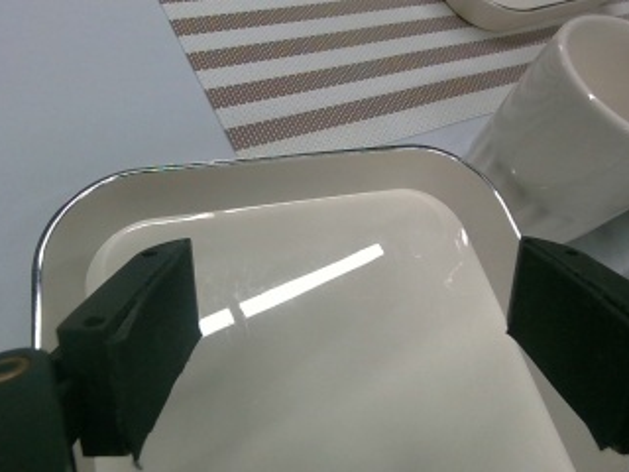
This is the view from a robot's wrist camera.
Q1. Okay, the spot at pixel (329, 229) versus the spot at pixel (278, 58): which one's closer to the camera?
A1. The spot at pixel (329, 229).

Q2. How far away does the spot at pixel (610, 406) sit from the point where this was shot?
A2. About 2.7 inches.

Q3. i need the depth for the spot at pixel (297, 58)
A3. About 8.0 inches.

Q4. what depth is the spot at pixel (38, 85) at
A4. About 6.5 inches.

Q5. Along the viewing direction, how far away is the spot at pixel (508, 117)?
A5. About 6.2 inches.

